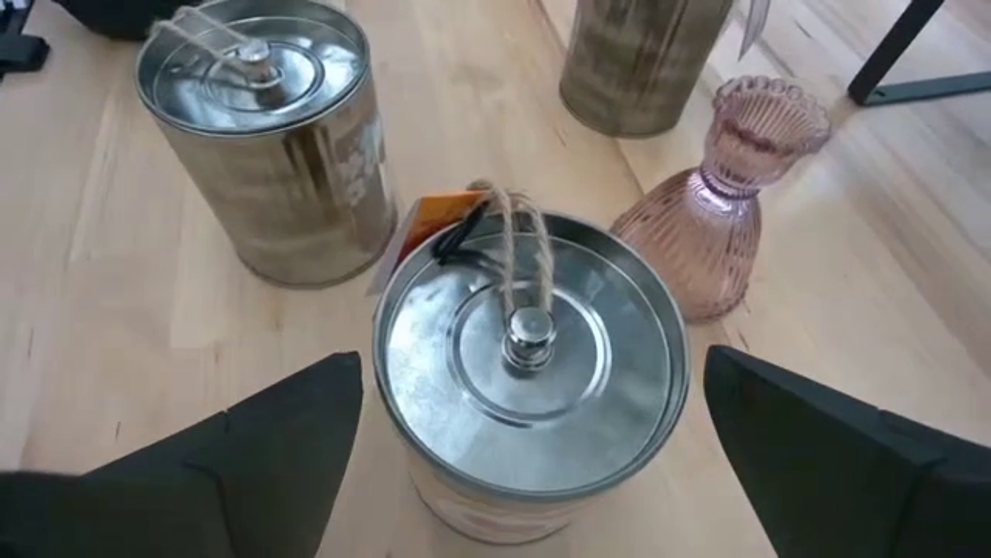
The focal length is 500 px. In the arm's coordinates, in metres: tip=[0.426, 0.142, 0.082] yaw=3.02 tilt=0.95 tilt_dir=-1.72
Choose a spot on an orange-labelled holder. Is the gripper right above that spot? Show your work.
Orange-labelled holder: pixel (527, 389)
Where the gripper would land: (535, 385)
Error right in the picture: about -0.002 m
Error up in the picture: about -0.001 m
Picture right, in the arm's axes = (cos(yaw), sin(yaw)) = (cos(3.02), sin(3.02)) = (-0.993, 0.121)
Picture up, in the arm's axes = (-sin(yaw), cos(yaw)) = (-0.121, -0.993)
Move = error right * picture right + error up * picture up = -0.002 * (-0.993, 0.121) + (-0.001) * (-0.121, -0.993) = (0.002, 0.001) m
Goal = tip + move = (0.426, 0.142) + (0.002, 0.001) = (0.428, 0.143) m
Distance to move = sqrt(0.002^2 + 0.001^2) = 0.002 m
Lined up (within 0.02 m)? 0.002 < 0.02, so yes
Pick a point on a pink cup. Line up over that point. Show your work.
Pink cup: pixel (728, 202)
Where the gripper would land: (535, 385)
Error right in the picture: about 0.084 m
Error up in the picture: about 0.089 m
Picture right, in the arm's axes = (cos(yaw), sin(yaw)) = (cos(3.02), sin(3.02)) = (-0.993, 0.121)
Picture up, in the arm's axes = (-sin(yaw), cos(yaw)) = (-0.121, -0.993)
Move = error right * picture right + error up * picture up = 0.084 * (-0.993, 0.121) + 0.089 * (-0.121, -0.993) = (-0.094, -0.078) m
Goal = tip + move = (0.426, 0.142) + (-0.094, -0.078) = (0.332, 0.064) m
Distance to move = sqrt((-0.094)^2 + (-0.078)^2) = 0.122 m
Lined up before the move (within 0.02 m)? 0.122 >= 0.02, so no
